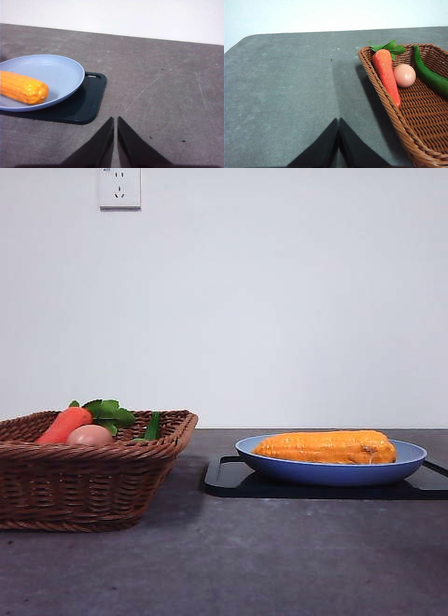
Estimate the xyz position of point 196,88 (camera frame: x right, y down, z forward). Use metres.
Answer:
(0.201, 0.013, 0.389)

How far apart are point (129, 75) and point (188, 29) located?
42.1 cm

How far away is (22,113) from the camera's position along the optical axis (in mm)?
268

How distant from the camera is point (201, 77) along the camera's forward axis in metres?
0.436

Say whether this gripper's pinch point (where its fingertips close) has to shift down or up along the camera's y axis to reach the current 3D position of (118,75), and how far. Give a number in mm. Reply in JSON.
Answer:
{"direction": "up", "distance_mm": 52}

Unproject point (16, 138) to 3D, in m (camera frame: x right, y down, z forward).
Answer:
(-0.145, 0.082, 0.233)

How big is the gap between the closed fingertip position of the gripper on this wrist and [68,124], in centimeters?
16.6

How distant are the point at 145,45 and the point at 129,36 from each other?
0.112 m

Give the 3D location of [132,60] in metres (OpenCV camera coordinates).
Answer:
(0.055, -0.075, 0.500)

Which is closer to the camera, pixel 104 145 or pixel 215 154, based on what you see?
pixel 104 145

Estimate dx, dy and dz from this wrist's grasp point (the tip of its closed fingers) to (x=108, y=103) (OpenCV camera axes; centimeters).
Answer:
(-1.4, 1.0, 19.5)

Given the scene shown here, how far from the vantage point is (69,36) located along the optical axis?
648mm

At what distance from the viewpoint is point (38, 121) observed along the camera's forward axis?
26.4cm

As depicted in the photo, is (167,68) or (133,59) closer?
(167,68)

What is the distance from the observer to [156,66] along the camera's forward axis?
1.564ft

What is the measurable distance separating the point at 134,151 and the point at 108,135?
0.021 m

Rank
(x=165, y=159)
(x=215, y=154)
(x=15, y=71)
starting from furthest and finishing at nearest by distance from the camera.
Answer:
1. (x=15, y=71)
2. (x=215, y=154)
3. (x=165, y=159)

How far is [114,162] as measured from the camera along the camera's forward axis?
0.215 meters

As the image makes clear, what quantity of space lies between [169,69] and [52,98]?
0.333 metres

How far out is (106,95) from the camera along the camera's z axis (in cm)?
33.8

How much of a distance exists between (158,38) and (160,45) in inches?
3.09

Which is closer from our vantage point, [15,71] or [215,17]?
[15,71]

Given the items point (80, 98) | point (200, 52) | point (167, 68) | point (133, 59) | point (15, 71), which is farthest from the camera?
point (200, 52)

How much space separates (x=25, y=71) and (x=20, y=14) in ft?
1.481

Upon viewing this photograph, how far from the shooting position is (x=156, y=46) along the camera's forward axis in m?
0.620

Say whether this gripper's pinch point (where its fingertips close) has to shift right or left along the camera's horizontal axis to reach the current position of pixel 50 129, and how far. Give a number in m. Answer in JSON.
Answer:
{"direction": "left", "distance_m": 0.103}

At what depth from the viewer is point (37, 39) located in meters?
0.585
